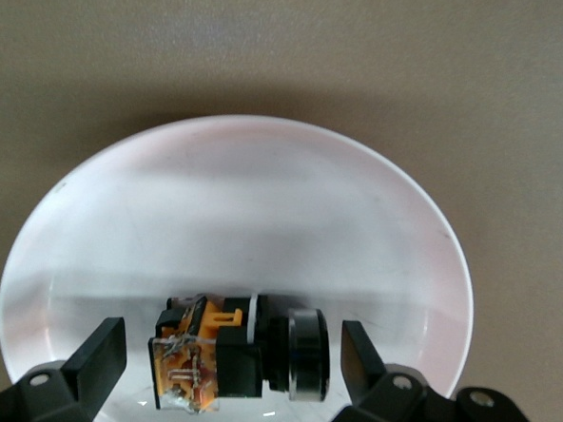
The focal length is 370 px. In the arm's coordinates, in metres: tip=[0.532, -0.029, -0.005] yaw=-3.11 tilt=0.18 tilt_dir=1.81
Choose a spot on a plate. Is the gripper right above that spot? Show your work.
Plate: pixel (225, 205)
Going straight down, the gripper lands at: (236, 329)
Offset right in the picture ≈ -0.002 m
Offset up in the picture ≈ 0.059 m
Picture right, in the arm's axes = (cos(yaw), sin(yaw)) = (cos(-3.11), sin(-3.11)) = (-1.000, -0.032)
Picture up, in the arm's axes = (-sin(yaw), cos(yaw)) = (0.032, -1.000)
Move = offset right * picture right + offset up * picture up = -0.002 * (-1.000, -0.032) + 0.059 * (0.032, -1.000) = (0.004, -0.059) m
New position = tip + move = (0.532, -0.029) + (0.004, -0.059) = (0.536, -0.088) m
Length of the move = sqrt(0.004^2 + (-0.059)^2) = 0.059 m
Lined up (within 0.02 m)? 0.059 >= 0.02, so no
